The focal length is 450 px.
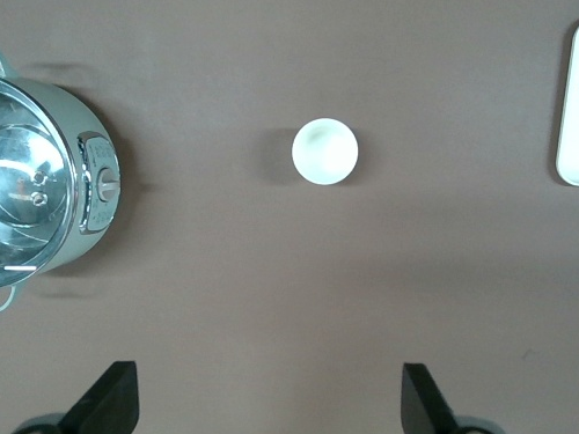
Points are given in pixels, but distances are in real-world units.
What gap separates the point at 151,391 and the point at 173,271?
19.0 centimetres

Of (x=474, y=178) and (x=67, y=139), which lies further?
(x=474, y=178)

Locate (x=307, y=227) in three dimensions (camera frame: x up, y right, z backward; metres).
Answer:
(-0.014, 0.025, -0.624)

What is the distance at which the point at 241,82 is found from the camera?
59.6cm

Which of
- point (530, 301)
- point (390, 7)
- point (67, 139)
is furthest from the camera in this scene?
point (530, 301)

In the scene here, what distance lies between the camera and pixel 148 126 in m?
0.608

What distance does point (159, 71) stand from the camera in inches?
23.50

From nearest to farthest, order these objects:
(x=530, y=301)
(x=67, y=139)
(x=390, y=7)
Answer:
(x=67, y=139)
(x=390, y=7)
(x=530, y=301)

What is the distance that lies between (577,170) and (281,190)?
0.399 metres

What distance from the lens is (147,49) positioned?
1.945 feet

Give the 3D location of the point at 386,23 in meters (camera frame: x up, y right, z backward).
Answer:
(0.252, 0.126, -0.580)

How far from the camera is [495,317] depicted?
63.6 centimetres

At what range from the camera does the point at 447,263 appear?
62.6cm

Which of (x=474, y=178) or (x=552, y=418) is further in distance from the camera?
(x=552, y=418)

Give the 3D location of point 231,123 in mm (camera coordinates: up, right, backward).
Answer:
(126, -78, -605)

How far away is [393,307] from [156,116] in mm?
421

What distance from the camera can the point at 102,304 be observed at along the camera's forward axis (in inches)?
25.53

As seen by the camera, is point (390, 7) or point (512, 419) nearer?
point (390, 7)

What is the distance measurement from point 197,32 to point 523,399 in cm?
69.8

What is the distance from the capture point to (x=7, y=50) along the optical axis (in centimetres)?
59.8

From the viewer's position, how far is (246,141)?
0.608 meters

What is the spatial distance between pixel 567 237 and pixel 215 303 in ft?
1.654

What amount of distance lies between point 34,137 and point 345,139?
1.220 feet
